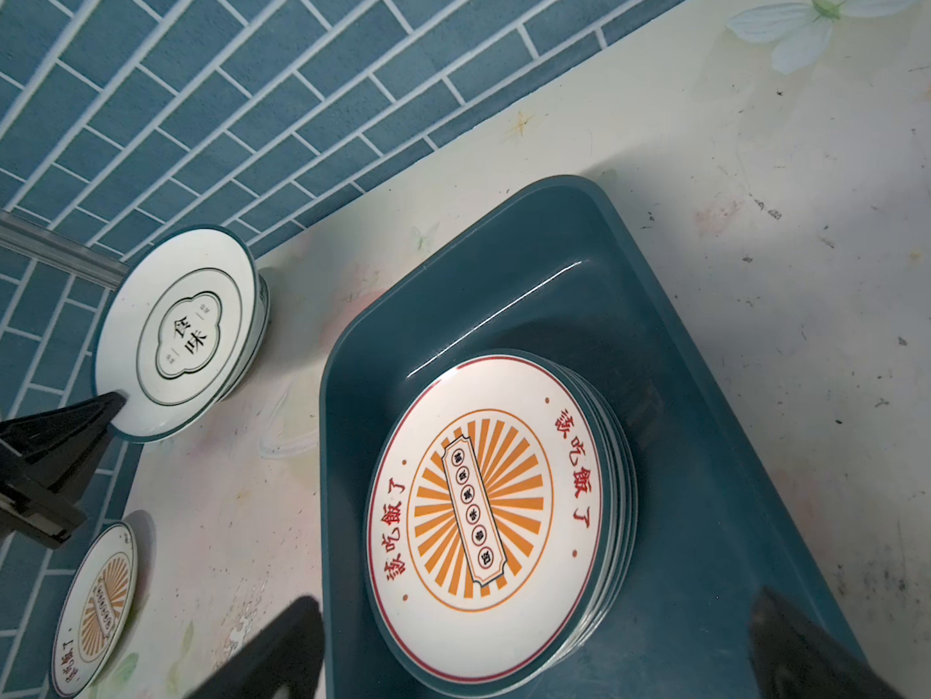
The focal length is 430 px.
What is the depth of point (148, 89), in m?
0.451
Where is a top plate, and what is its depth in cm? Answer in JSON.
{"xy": [170, 344], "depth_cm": 39.2}
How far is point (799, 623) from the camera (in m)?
0.080
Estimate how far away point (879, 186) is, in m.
0.252
